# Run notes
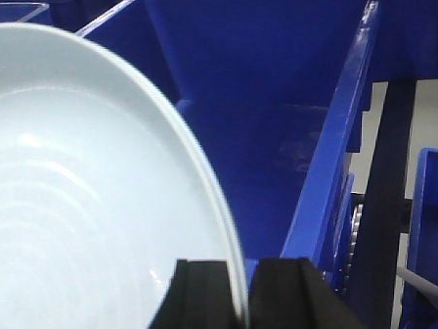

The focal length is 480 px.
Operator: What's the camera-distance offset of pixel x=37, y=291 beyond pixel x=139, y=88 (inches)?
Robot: 1.3
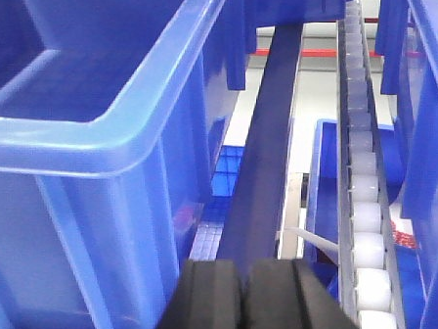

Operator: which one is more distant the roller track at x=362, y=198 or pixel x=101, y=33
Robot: pixel x=101, y=33
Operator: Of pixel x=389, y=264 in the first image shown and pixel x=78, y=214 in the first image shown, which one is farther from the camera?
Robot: pixel x=389, y=264 in the first image shown
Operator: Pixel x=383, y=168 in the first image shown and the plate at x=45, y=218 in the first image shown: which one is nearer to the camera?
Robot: plate at x=45, y=218 in the first image shown
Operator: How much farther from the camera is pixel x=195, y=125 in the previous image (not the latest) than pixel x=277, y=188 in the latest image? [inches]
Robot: 13.2
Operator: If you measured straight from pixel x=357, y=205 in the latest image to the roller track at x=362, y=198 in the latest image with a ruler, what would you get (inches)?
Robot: 0.5
